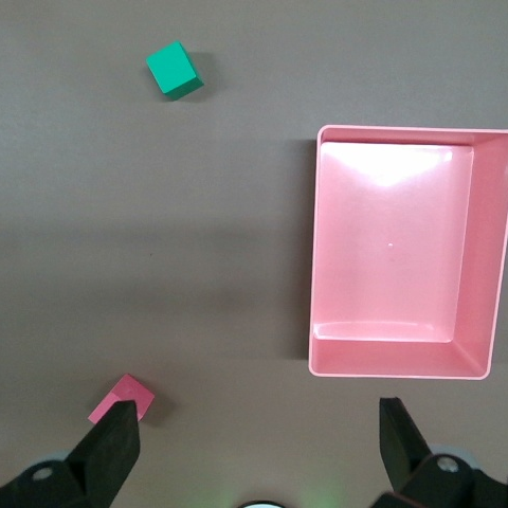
Query: If you stood in front of the camera looking at it, would the pink rectangular plastic bin seen at column 414, row 201 be on your left?
Result: yes
Query: For the green cube seen at column 171, row 68 to be kept by the crop, which half of the frame should be trimmed off, right or left?
Result: right
Query: Would the pink rectangular plastic bin seen at column 414, row 201 mostly fit inside a crop of the image's left half?
Result: no
